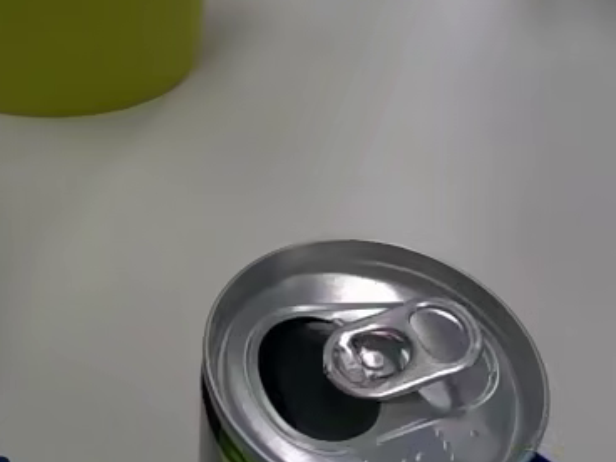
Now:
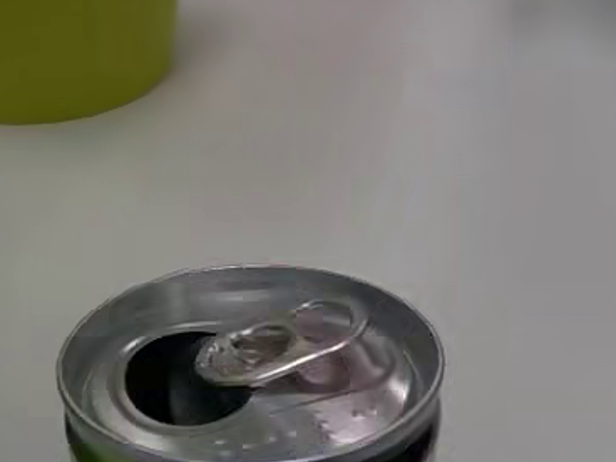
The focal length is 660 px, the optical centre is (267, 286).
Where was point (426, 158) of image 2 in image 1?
[442, 147]
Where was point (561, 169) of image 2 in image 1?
[574, 157]
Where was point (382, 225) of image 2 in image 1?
[401, 211]
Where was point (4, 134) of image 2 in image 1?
[39, 128]
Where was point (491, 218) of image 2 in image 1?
[506, 204]
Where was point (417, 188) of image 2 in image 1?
[435, 176]
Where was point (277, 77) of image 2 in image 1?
[297, 71]
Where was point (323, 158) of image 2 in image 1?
[344, 148]
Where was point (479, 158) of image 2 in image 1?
[494, 147]
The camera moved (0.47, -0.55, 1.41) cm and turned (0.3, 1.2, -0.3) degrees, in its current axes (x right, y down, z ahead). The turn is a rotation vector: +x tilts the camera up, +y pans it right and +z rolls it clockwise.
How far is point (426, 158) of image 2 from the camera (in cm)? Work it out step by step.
Match in image 1: (442, 147)
Lens distortion: small
Corrected for the turn = (442, 147) rotated by (-0.3, -1.2, 0.3) degrees = (428, 152)
Parallax in y = 152 − 158 = -6 px, too small to triangulate
Depth ≈ 33.2 cm
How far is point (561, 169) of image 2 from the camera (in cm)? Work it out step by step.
Match in image 1: (574, 157)
Lens distortion: small
Corrected for the turn = (574, 157) rotated by (-0.3, -1.2, 0.3) degrees = (558, 163)
Parallax in y = 163 − 169 = -6 px, too small to triangulate
Depth ≈ 33.9 cm
